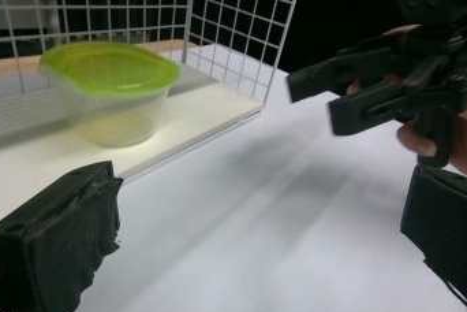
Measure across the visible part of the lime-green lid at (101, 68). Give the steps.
Physical size ≈ 10.9 cm
Edge pixels: (40, 68), (178, 68)
Size in pixels = 178 - 40 = 138 px
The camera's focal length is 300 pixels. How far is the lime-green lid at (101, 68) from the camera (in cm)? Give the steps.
Distance from the camera = focal length * physical size / size in pixels = 300 * 10.9 / 138 = 23.7 cm
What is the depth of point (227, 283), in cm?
19.7
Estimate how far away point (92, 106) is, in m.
0.227
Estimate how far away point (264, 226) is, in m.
0.246
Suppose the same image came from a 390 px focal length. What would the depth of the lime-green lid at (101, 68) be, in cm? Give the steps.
Distance from the camera = focal length * physical size / size in pixels = 390 * 10.9 / 138 = 30.8 cm
